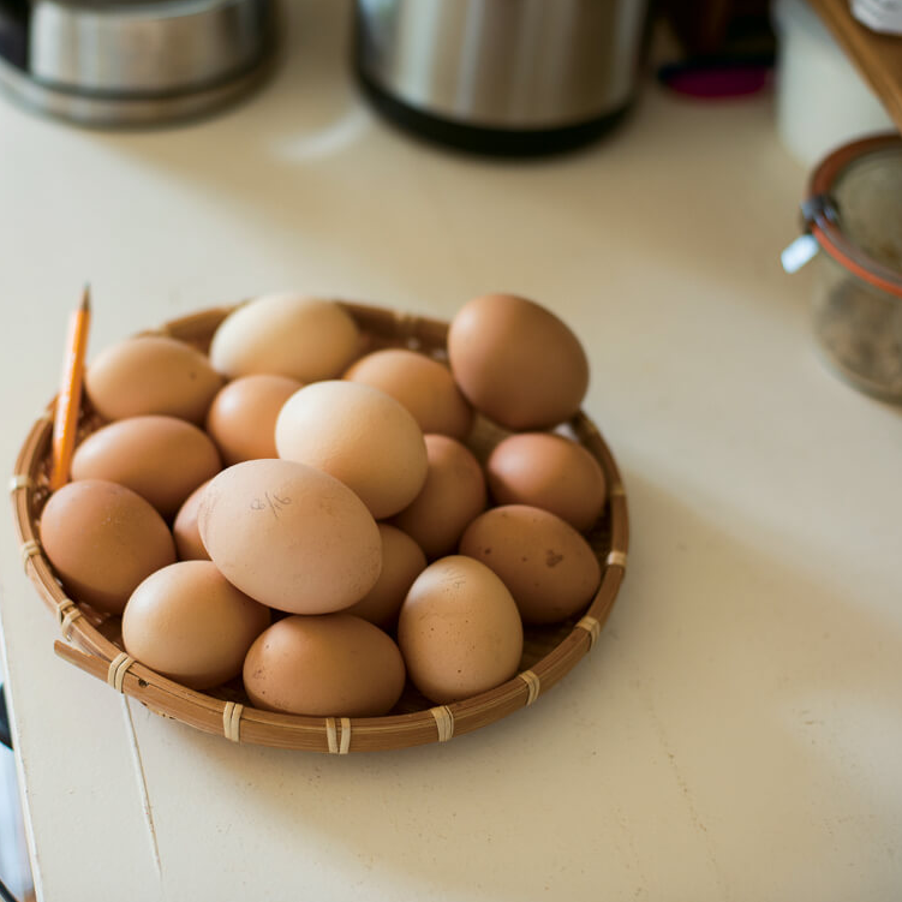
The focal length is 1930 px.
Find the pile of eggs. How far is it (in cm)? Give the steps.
Position in the image: (333, 506)
Endpoints: (43, 524), (605, 484)
Size in the image = sqrt((605 - 43)^2 + (524 - 484)^2) = 563 px
True size: about 20.3 cm
Depth = focal length * true size / size in the image = 1930 * 20.3 / 563 = 69.6 cm
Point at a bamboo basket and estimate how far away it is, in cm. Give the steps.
Position in the image: (231, 697)
Endpoints: (31, 580), (611, 605)
Size in the image = sqrt((611 - 31)^2 + (605 - 580)^2) = 581 px
True size: about 20.2 cm
Depth = focal length * true size / size in the image = 1930 * 20.2 / 581 = 67.1 cm
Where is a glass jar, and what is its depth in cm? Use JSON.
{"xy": [898, 279], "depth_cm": 76.8}
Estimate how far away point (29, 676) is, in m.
0.697
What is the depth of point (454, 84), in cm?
90.7
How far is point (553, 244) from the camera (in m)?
0.890
